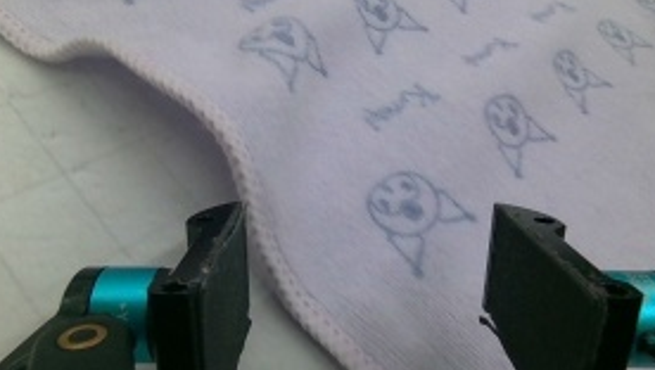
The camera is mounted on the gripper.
In terms of distance to the camera, between the hem at pixel <266, 243> and the spot at pixel <212, 32> the larger belongs to the spot at pixel <212, 32>.
The depth at the towel at pixel <433, 77> is 17.5 centimeters.
Of the spot at pixel <58, 100> and the spot at pixel <307, 15>, the lower depth value goes to the spot at pixel <58, 100>.
The distance from the camera to the spot at pixel <452, 276> is 11.5 centimeters.
From where the picture was taken, the spot at pixel <378, 107> is about 15.5 centimeters away.
The depth at the spot at pixel <172, 24> is 14.3 centimeters.
